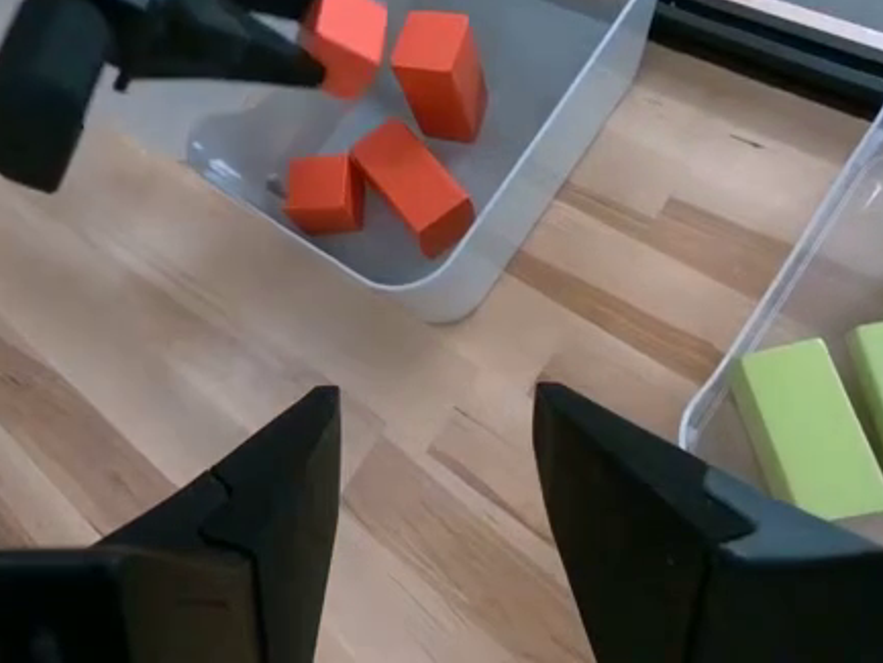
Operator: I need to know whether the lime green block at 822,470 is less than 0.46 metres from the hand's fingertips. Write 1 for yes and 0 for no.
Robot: 1
